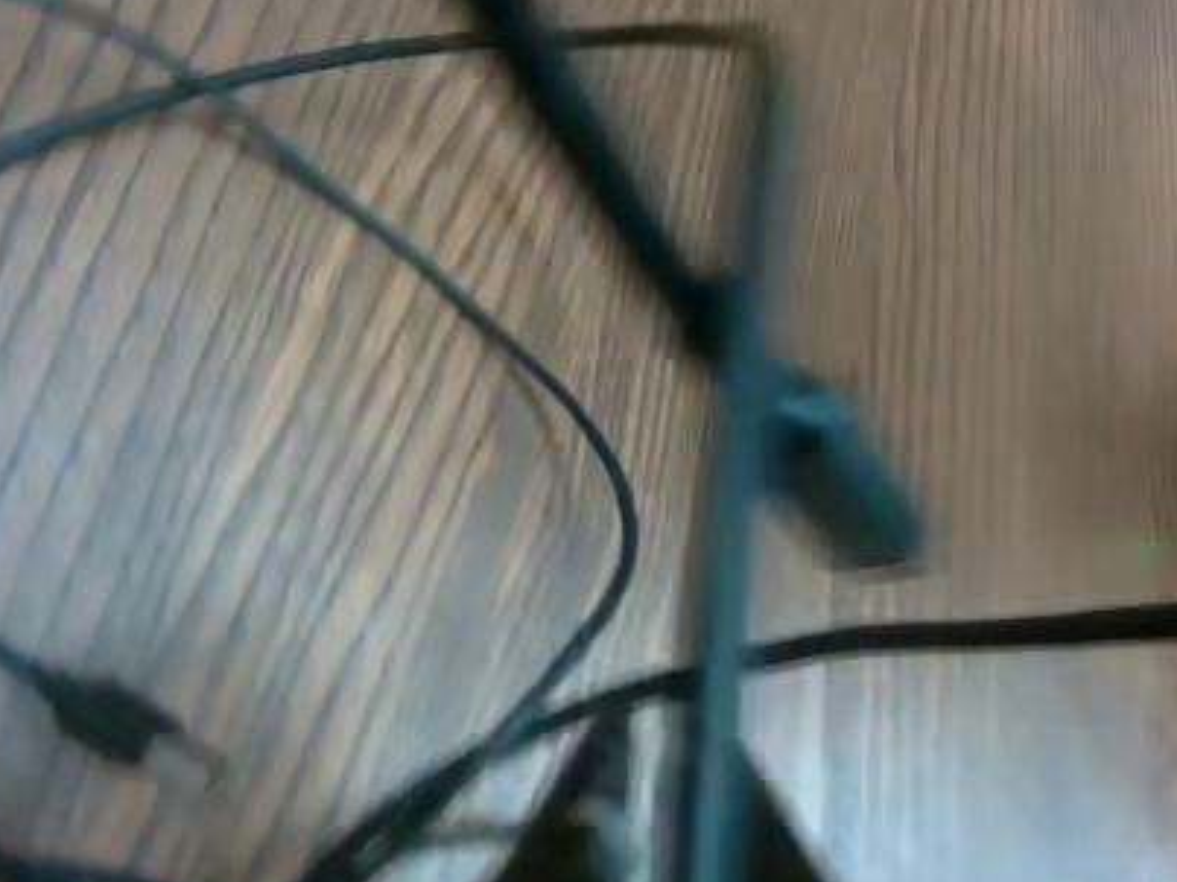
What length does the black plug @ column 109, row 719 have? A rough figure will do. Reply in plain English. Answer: My estimate is 4 cm.
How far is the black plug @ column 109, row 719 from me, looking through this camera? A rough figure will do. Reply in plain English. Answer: Looks like 18 cm.
